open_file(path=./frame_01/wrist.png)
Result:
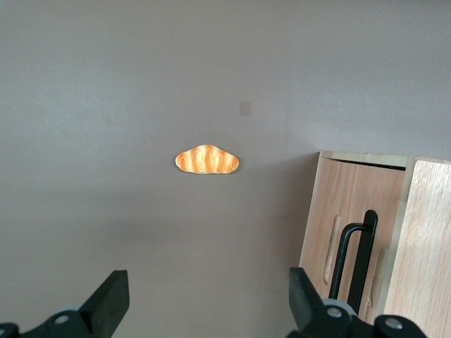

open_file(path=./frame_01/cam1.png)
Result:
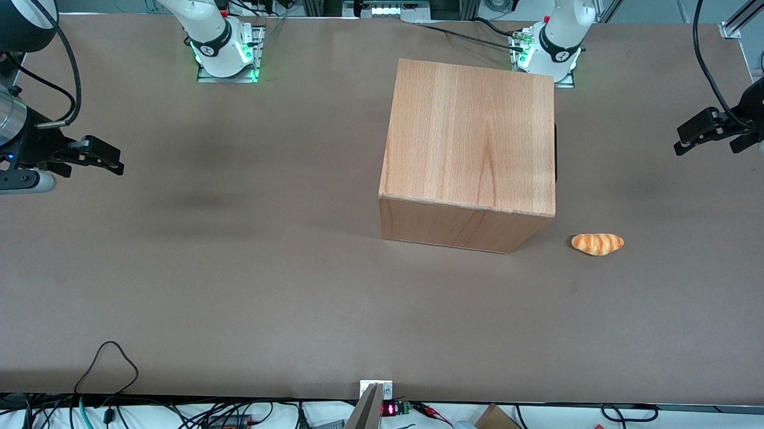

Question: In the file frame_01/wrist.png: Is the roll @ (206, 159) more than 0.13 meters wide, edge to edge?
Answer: No.

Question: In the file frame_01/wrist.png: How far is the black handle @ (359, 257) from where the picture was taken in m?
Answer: Approximately 0.361 meters.

